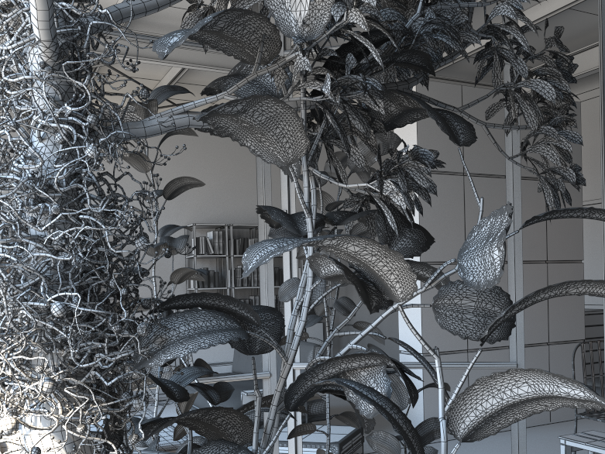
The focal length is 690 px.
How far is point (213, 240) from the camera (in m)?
9.12
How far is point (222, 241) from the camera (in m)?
9.18
